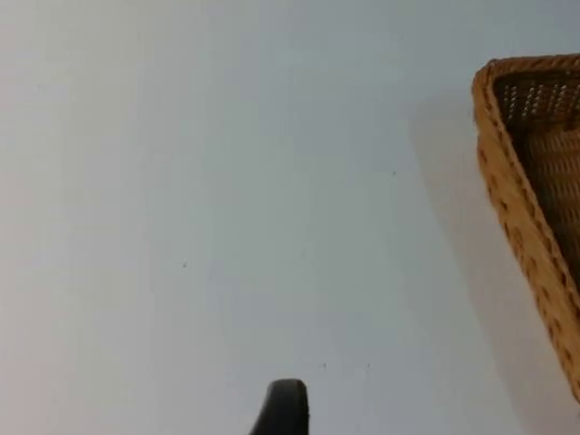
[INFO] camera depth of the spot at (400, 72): 608 mm.
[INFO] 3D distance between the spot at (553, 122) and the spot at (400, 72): 138 mm.
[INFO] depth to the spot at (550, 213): 540 mm.
